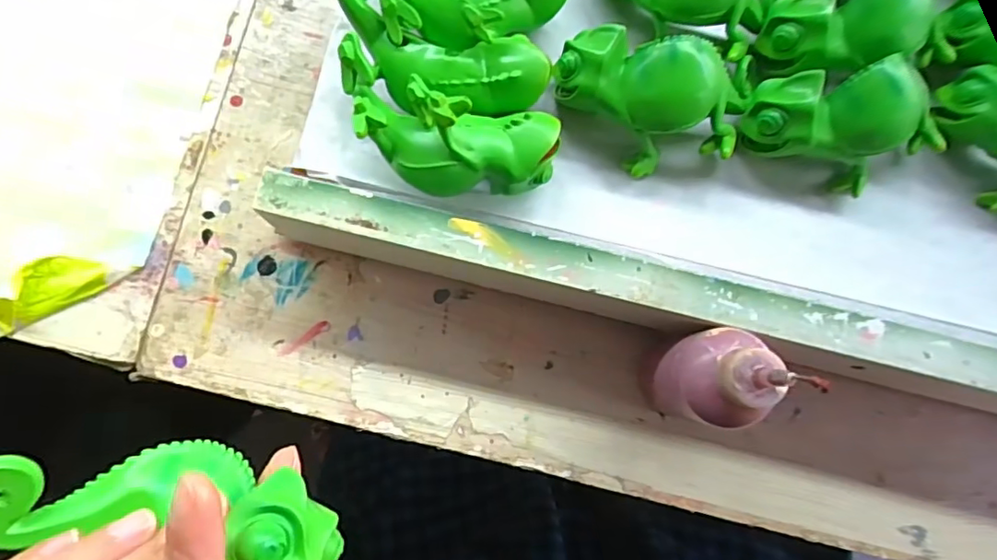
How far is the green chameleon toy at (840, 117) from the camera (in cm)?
26.8
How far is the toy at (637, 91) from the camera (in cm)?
26.7
